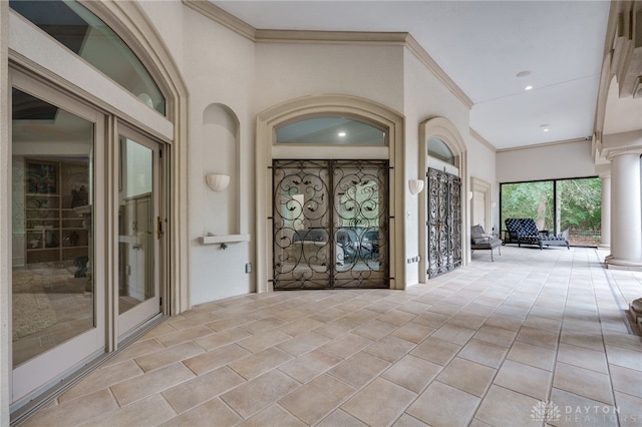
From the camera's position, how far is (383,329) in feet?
9.39

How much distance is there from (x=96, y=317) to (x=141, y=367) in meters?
0.58

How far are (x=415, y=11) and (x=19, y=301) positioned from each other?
192 inches

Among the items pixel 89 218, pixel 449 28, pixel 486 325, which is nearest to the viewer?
pixel 89 218

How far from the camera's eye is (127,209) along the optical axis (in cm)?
281

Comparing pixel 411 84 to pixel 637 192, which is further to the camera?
pixel 637 192

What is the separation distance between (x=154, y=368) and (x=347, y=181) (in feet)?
10.5

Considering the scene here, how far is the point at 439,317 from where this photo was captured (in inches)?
125

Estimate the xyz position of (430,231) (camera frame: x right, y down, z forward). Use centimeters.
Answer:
(191, 31, 515)

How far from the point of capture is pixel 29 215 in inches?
75.5

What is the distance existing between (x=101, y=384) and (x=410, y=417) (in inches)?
77.5

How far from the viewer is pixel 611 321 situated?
3035 millimetres

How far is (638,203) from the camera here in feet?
19.3

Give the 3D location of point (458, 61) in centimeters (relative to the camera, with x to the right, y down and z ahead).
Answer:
(236, -260, 507)

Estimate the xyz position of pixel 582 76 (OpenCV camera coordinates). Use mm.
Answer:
(4951, -2594, 5602)

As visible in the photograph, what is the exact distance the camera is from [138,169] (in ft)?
9.83

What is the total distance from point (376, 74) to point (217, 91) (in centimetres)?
229

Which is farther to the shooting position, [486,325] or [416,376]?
[486,325]

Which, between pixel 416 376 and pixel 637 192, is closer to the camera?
pixel 416 376

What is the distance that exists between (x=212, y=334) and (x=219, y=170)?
2.06m

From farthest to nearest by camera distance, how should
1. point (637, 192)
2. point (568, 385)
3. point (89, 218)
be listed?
point (637, 192)
point (89, 218)
point (568, 385)

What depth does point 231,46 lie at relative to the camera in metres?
3.93

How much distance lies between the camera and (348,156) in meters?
4.37
